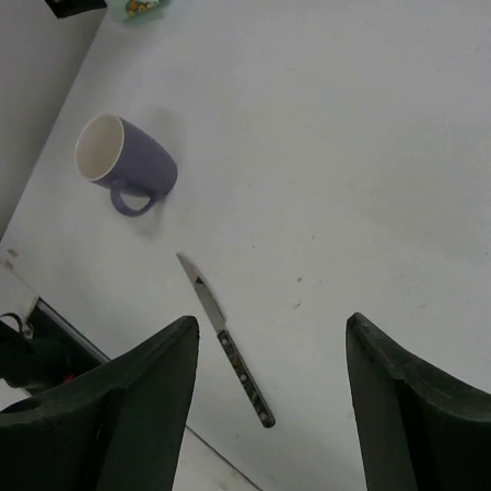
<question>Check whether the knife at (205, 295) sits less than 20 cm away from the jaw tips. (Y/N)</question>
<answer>N</answer>
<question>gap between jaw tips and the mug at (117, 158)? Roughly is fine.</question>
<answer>about 39 cm</answer>
